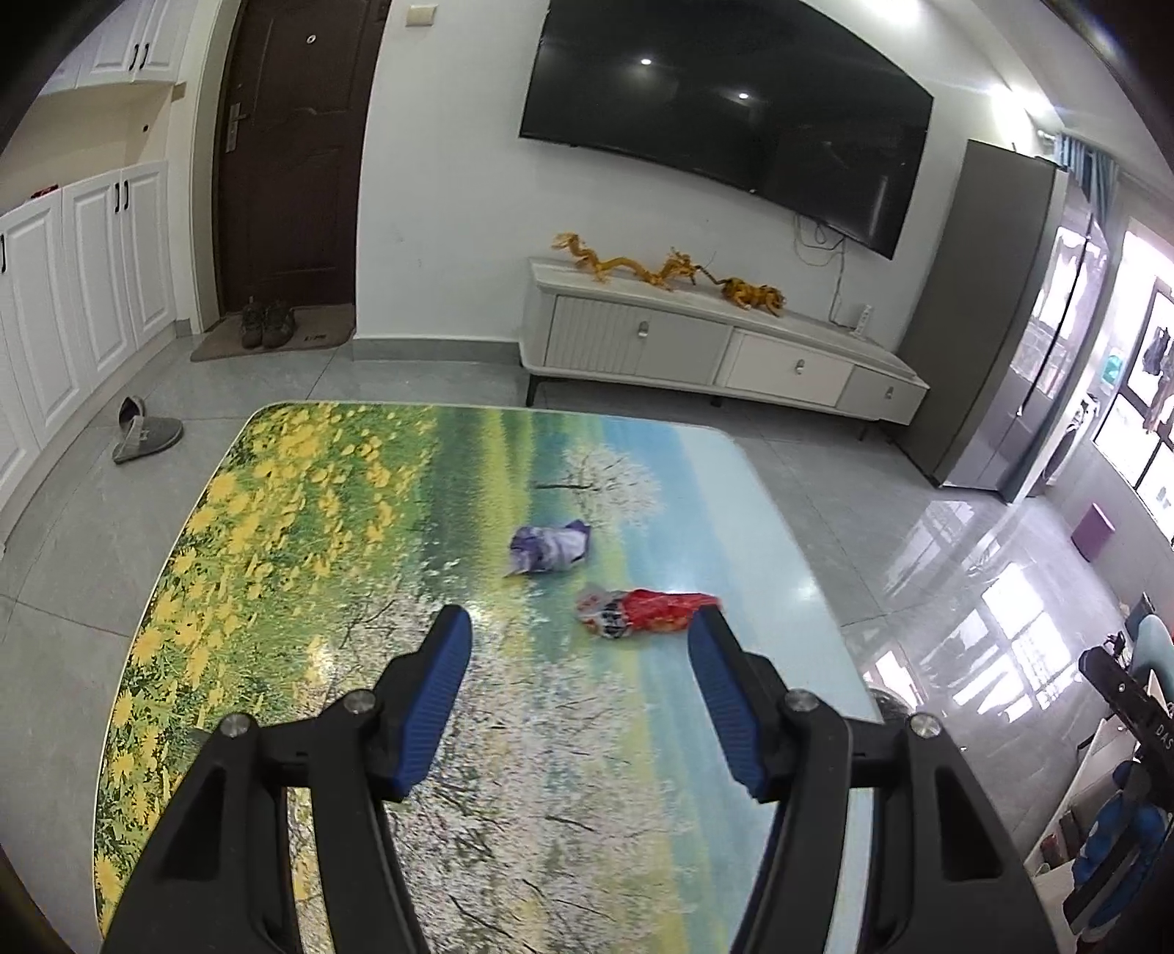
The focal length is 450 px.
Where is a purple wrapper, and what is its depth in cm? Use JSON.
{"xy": [552, 547], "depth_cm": 32.3}
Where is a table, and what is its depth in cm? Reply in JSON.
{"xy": [309, 529], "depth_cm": 32.3}
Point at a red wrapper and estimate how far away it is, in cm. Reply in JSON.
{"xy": [654, 611], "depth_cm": 30.7}
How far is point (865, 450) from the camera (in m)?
1.721
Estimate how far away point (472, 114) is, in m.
0.972
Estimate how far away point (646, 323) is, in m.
1.273
